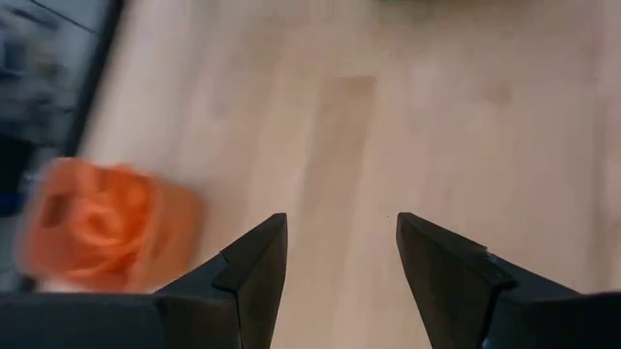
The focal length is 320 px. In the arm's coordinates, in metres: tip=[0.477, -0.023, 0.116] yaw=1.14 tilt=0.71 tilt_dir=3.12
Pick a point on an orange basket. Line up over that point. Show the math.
Orange basket: pixel (111, 243)
Where the gripper would land: (384, 251)
Error right in the picture ≈ -0.227 m
Error up in the picture ≈ 0.009 m
Picture right, in the arm's axes = (cos(yaw), sin(yaw)) = (cos(1.14), sin(1.14)) = (0.418, 0.909)
Picture up, in the arm's axes = (-sin(yaw), cos(yaw)) = (-0.909, 0.418)
Move = error right * picture right + error up * picture up = -0.227 * (0.418, 0.909) + 0.009 * (-0.909, 0.418) = (-0.103, -0.203) m
Goal = tip + move = (0.477, -0.023) + (-0.103, -0.203) = (0.374, -0.226) m
Length of the move = sqrt((-0.103)^2 + (-0.203)^2) = 0.228 m
Lined up before moving (within 0.02 m)? 0.228 >= 0.02, so no
